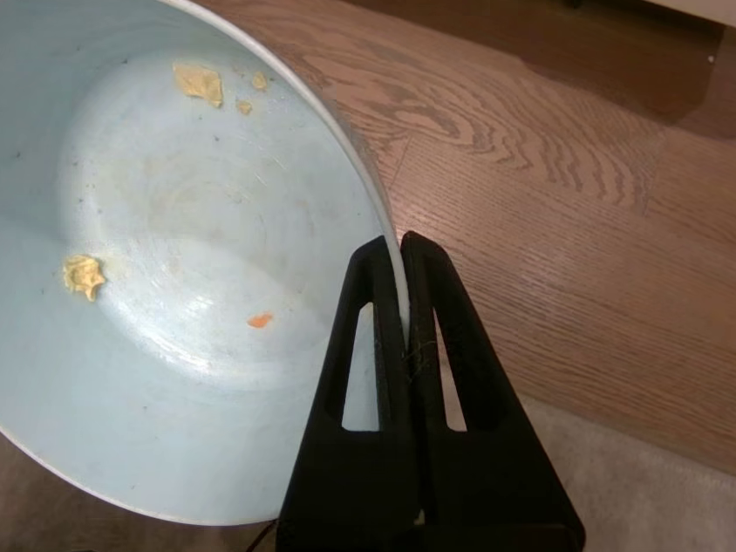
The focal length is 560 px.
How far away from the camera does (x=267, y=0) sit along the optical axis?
0.803 m

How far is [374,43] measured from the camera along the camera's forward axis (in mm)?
784

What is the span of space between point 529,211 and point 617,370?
0.224 meters

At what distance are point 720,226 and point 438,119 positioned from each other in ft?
1.270

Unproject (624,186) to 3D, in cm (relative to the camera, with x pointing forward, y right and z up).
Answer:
(73.4, 33.2, 11.7)

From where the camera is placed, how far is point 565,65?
771 mm

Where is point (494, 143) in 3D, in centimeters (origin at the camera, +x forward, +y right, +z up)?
(74.9, 16.7, 17.6)

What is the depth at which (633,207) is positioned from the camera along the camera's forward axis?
2.389 feet

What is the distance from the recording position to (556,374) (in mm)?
687

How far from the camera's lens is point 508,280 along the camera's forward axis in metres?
0.711

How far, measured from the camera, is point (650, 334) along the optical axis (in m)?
0.695

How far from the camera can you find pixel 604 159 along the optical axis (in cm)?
74.2

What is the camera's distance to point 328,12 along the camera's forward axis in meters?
0.795

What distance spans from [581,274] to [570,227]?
0.204 feet

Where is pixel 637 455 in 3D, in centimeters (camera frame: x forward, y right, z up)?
(66.5, 31.6, -21.2)

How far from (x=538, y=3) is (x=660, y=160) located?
278 mm

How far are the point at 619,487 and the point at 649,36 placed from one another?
599 millimetres

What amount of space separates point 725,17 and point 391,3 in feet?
1.358
